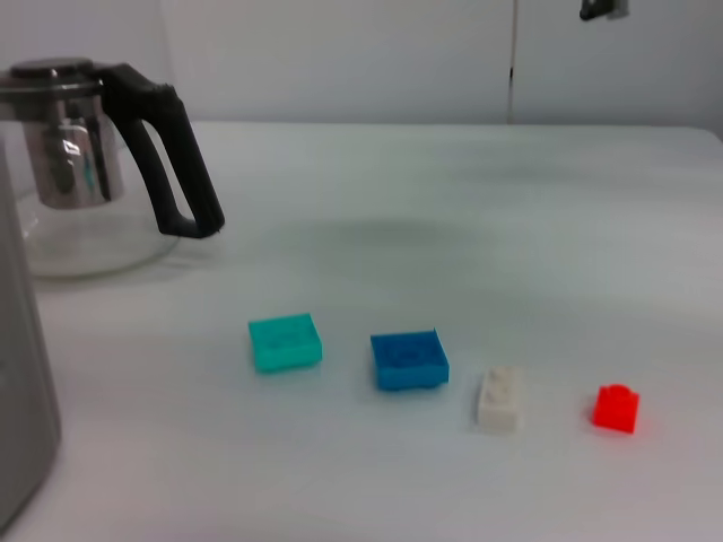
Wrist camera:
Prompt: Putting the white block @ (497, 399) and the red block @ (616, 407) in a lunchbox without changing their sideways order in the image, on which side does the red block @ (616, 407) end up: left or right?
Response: right

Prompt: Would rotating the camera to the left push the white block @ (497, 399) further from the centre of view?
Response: yes

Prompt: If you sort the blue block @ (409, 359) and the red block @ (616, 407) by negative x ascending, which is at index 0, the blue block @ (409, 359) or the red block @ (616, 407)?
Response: the red block

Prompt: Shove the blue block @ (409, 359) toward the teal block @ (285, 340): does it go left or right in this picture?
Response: left

